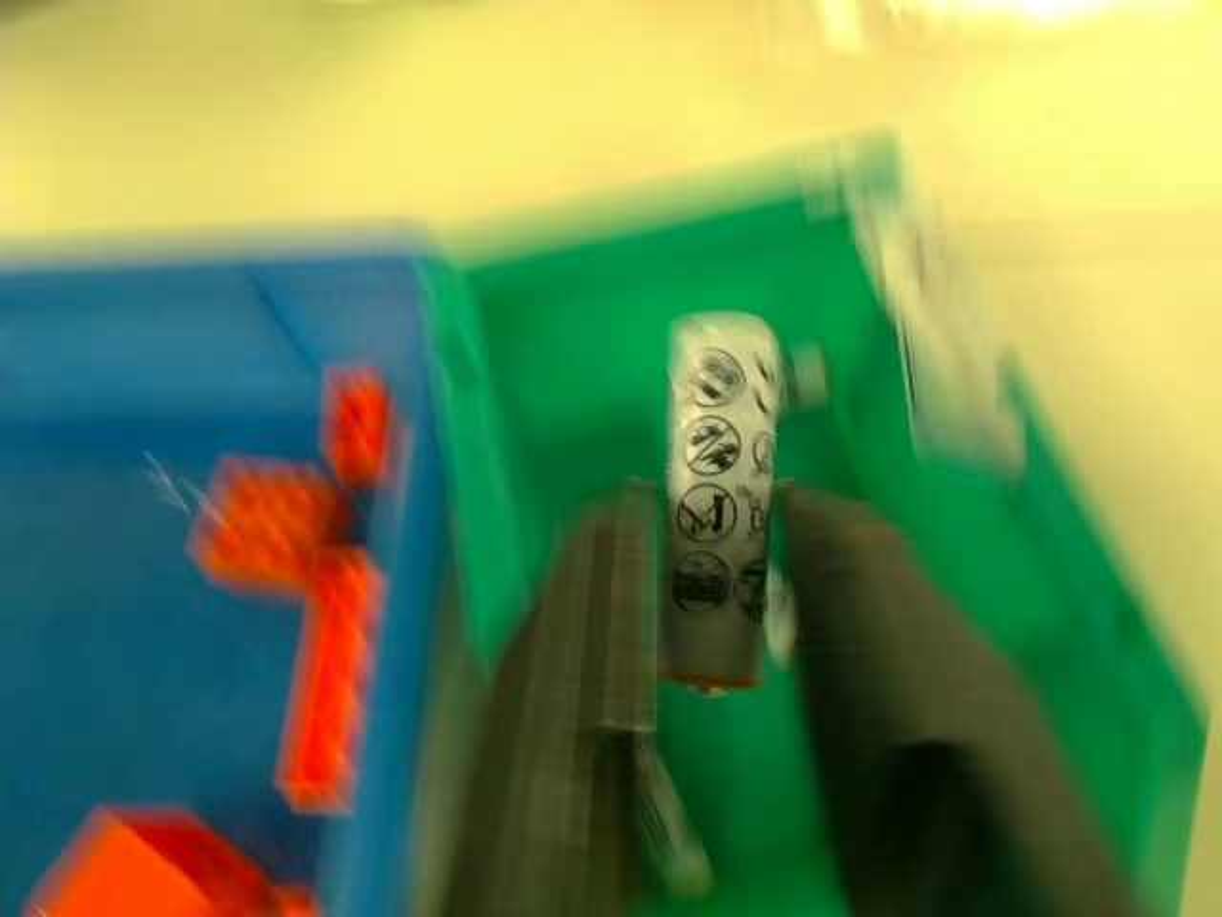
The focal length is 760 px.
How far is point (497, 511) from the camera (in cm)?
16.2
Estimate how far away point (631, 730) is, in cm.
6.0
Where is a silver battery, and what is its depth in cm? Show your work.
Position in the image: (722, 352)
Edge pixels: (669, 499), (768, 503)
Apparent size = √((768 - 669)² + (503 - 499)²) = 99 px
Physical size ≈ 1.3 cm
Depth = focal length × physical size / apparent size = 760 × 1.3 / 99 = 10.0 cm
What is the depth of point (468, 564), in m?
0.16
